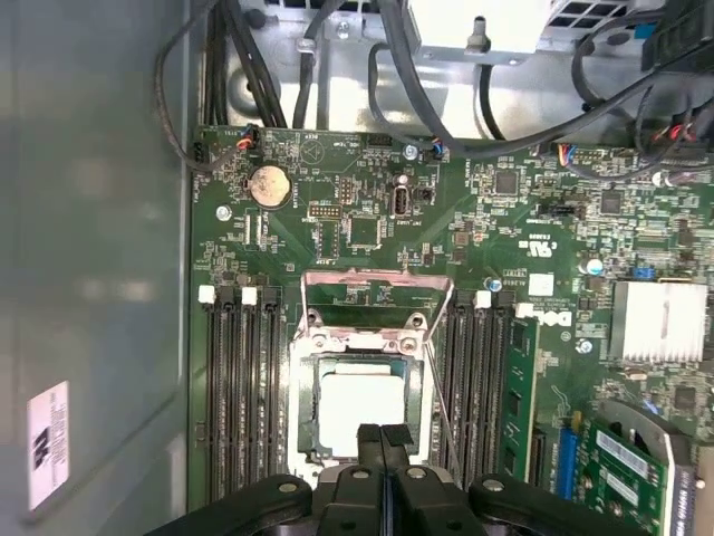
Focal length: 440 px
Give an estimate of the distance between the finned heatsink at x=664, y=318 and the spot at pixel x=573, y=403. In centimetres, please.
Approximately 6.6cm.
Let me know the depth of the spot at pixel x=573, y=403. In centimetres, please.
Approximately 24.6cm.
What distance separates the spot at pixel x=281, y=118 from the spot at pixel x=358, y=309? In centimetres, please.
Approximately 11.1cm.
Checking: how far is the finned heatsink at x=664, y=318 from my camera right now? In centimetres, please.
Approximately 23.5cm.
